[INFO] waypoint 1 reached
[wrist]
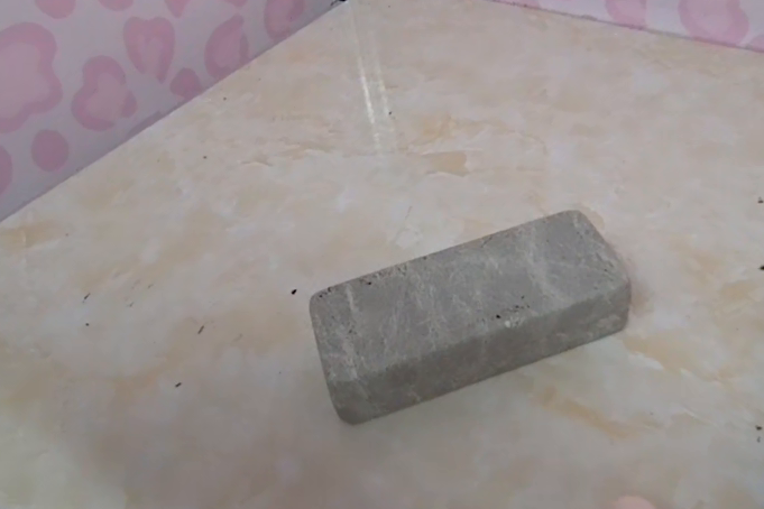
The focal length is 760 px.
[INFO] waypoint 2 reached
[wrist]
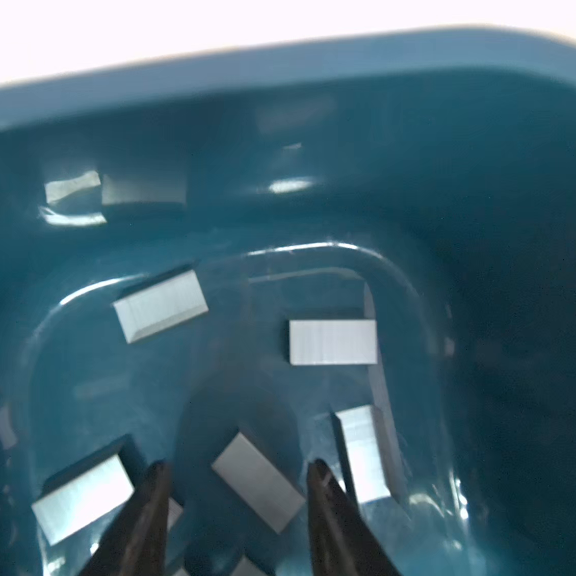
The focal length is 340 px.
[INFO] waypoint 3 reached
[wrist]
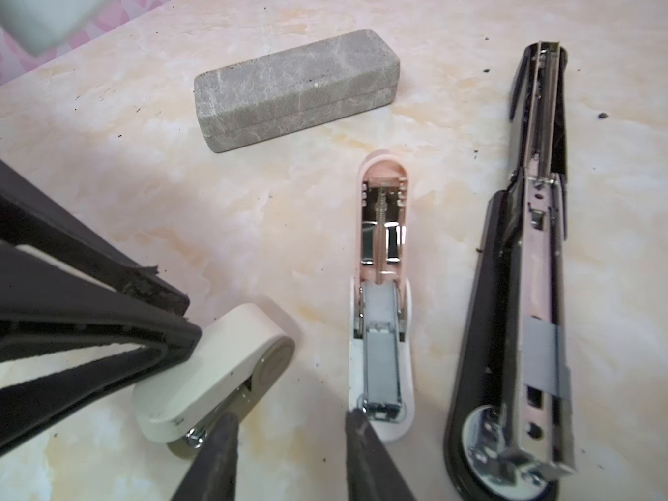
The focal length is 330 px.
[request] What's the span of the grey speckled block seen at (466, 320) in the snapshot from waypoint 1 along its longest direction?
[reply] From one end to the other, the grey speckled block seen at (466, 320) in the snapshot from waypoint 1 is roughly 16.0 cm.
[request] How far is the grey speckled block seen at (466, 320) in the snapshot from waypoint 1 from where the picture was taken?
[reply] The distance between the lens and the grey speckled block seen at (466, 320) in the snapshot from waypoint 1 is 37.6 cm.
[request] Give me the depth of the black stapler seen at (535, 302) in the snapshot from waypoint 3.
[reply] The black stapler seen at (535, 302) in the snapshot from waypoint 3 has a depth from the camera of 13.3 cm.
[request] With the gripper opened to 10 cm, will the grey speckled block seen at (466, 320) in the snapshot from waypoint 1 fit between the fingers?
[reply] yes
